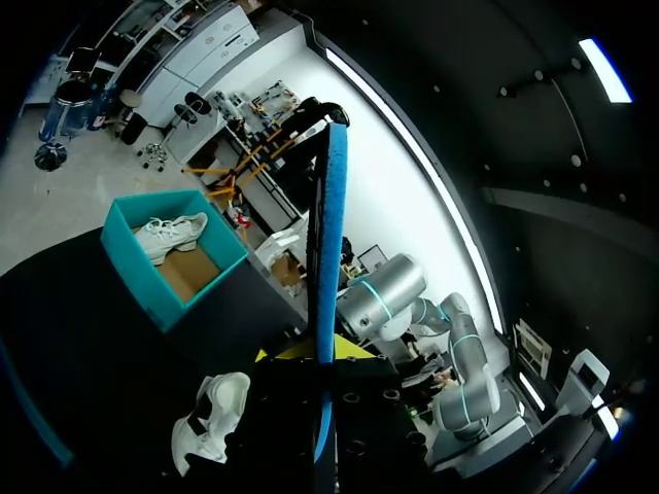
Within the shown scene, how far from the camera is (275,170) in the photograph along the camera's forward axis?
2553 millimetres

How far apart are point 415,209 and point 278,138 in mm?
2175

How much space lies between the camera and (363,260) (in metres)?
3.194

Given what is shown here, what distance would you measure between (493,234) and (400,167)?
71.85 inches

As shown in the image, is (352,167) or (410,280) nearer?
(410,280)

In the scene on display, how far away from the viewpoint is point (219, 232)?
668mm

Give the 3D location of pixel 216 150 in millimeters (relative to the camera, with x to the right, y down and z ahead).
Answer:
(-1719, -1575, 2795)

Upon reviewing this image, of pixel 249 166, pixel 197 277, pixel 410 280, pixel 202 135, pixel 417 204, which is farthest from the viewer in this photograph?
pixel 417 204

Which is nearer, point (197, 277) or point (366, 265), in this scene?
point (197, 277)

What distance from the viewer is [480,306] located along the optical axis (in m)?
3.486

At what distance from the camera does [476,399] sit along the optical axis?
339mm

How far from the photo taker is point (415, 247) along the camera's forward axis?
126.28 inches

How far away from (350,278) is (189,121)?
2571 mm

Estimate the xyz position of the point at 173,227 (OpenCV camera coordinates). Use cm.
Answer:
(-41.7, -6.6, 48.0)

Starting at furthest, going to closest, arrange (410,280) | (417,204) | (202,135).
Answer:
(417,204) → (202,135) → (410,280)

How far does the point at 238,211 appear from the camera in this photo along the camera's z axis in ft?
6.787

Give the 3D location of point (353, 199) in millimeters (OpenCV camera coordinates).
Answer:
(372, -762, 3042)

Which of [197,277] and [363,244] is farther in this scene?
[363,244]

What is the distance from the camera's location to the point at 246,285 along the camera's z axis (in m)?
0.804

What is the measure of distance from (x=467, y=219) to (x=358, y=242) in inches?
66.28

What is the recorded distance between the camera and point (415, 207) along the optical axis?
3.047m

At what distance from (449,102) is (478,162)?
0.929 meters

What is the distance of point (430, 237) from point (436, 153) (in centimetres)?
130.8
